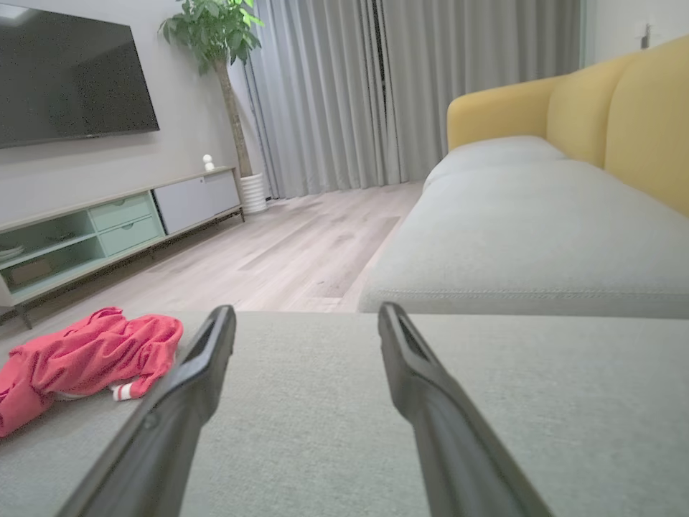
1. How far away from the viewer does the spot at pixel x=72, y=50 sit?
200 centimetres.
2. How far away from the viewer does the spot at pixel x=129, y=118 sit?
236 centimetres.
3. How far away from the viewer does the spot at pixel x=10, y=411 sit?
28 centimetres.
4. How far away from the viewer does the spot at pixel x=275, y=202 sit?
377 centimetres.
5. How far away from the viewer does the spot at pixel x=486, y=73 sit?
315 centimetres.
